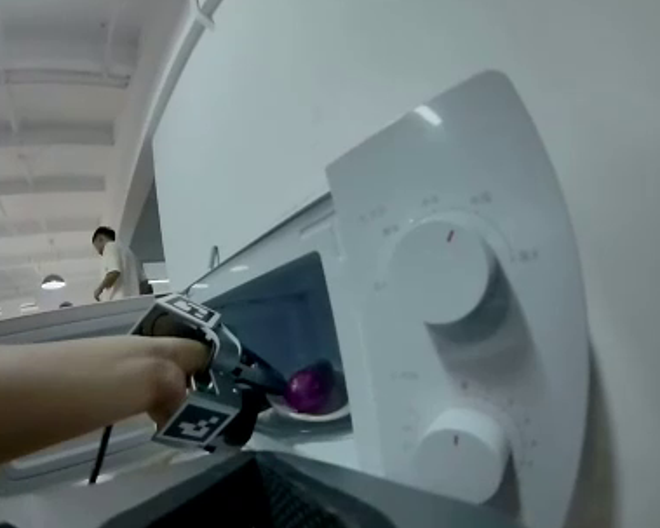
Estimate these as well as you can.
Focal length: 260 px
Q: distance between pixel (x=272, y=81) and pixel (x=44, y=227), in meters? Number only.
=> 5.875
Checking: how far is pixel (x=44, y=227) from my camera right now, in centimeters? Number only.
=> 332.5
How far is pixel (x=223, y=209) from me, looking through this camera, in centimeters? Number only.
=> 95.7
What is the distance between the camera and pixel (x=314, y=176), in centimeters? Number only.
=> 66.0
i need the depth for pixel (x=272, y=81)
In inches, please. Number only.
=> 29.5
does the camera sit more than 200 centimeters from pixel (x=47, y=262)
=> yes
